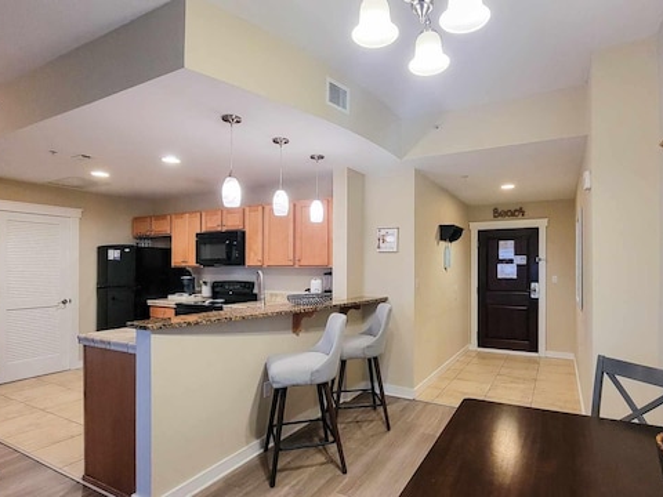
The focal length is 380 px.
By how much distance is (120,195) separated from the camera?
5.89m

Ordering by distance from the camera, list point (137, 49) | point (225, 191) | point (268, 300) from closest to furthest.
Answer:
point (137, 49) → point (225, 191) → point (268, 300)

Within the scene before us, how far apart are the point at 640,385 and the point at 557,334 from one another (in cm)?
351

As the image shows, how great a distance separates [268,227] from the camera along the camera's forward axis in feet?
15.8

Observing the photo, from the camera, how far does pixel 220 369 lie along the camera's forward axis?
8.43 feet

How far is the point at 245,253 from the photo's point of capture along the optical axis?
5.02m

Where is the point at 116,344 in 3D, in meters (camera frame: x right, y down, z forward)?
(-1.29, 0.58, 2.41)

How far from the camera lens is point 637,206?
2278 millimetres

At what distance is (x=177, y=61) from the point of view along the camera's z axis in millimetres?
2014

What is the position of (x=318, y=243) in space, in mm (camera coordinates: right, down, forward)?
(-135, -55, 4377)

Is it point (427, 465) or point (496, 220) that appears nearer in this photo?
point (427, 465)

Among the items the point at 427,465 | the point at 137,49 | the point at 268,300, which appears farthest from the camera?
the point at 268,300

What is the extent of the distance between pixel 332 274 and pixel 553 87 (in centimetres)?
280

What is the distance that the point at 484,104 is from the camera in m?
3.29

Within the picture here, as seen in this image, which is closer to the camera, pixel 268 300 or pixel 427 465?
pixel 427 465

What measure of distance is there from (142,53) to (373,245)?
8.83 ft

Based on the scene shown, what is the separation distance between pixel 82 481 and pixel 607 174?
3929mm

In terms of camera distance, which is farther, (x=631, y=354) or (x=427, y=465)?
(x=631, y=354)

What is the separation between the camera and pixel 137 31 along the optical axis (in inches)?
86.4

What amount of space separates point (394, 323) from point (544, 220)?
10.6 feet

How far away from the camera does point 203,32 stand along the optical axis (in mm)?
2055

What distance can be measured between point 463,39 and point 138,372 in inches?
110

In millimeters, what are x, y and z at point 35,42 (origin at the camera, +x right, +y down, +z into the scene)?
(-1794, -1259, 2462)
